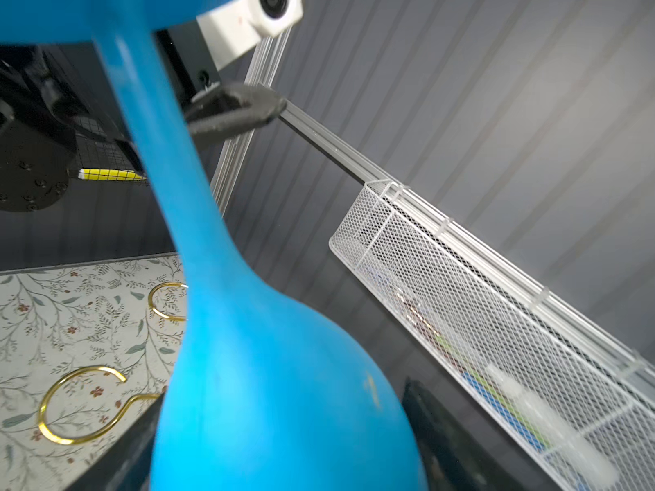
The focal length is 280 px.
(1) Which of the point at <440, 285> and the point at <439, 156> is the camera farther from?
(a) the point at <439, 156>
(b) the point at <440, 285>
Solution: a
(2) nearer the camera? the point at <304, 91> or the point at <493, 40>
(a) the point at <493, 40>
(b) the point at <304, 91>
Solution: a
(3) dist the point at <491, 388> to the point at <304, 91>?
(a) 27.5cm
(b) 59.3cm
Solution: b
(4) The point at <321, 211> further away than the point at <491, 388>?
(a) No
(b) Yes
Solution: b
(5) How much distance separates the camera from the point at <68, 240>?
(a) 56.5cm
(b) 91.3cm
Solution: a
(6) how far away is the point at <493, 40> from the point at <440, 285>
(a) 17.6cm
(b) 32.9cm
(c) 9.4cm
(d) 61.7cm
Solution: b
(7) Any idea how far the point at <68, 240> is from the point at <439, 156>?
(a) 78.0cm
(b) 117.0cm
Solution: a
